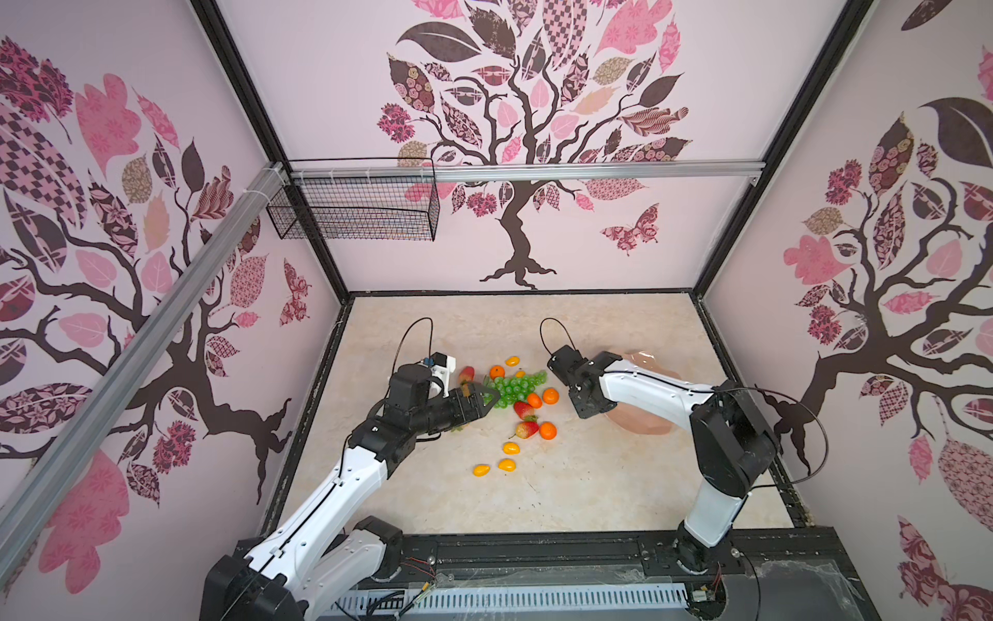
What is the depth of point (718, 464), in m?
0.489
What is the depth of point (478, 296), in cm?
123.1
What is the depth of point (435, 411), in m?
0.669
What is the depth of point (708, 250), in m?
1.177
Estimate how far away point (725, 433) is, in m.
0.481
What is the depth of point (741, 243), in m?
1.080
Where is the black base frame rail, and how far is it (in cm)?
(781, 569), 74.5 cm
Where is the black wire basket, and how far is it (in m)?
(337, 192), 0.943 m
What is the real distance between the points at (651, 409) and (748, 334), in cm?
69.4
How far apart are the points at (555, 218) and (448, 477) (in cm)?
74.6
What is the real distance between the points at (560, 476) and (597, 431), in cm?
14.8
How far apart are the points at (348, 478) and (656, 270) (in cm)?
109.1
